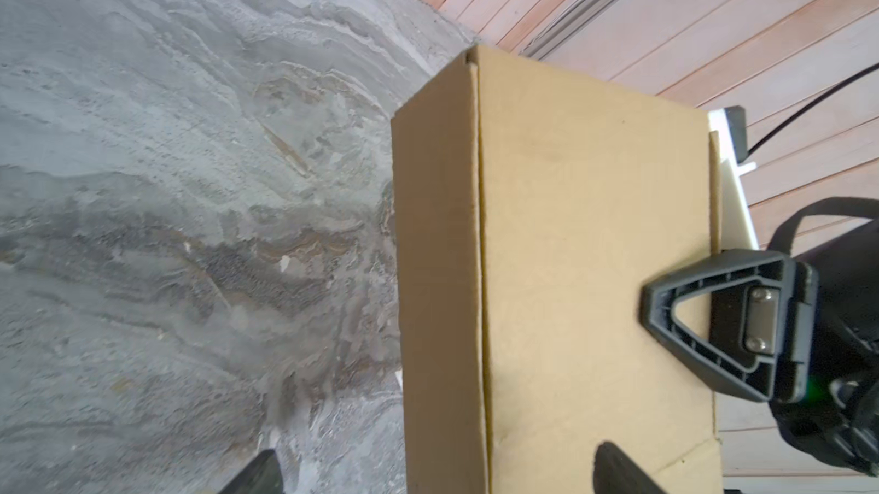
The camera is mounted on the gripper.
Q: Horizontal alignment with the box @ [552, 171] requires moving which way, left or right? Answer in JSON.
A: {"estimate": "right"}
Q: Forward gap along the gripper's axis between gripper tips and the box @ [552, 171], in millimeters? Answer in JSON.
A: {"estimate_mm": 59}
